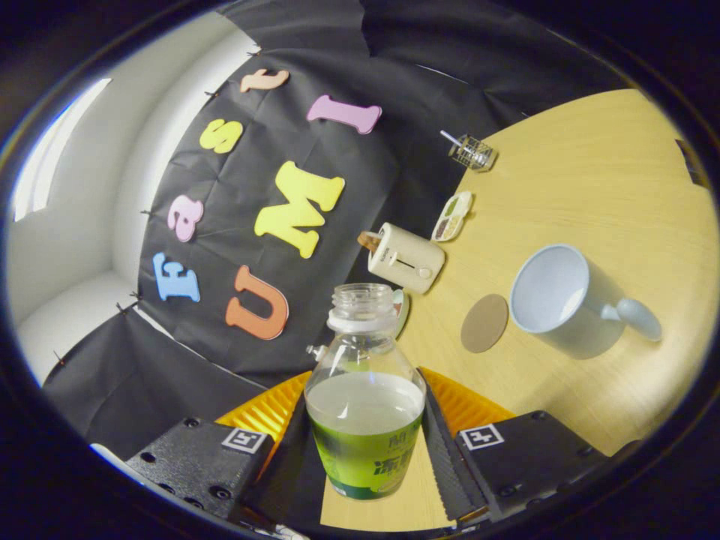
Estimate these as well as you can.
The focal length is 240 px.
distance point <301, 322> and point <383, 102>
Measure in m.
Approx. 1.044 m.
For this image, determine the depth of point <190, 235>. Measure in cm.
Approx. 90.8 cm.
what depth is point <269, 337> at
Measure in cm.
Approx. 95.2 cm.
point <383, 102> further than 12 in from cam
Yep.
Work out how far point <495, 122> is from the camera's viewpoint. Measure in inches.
Approx. 25.8 in.
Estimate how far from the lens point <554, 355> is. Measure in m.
Approx. 0.171 m.
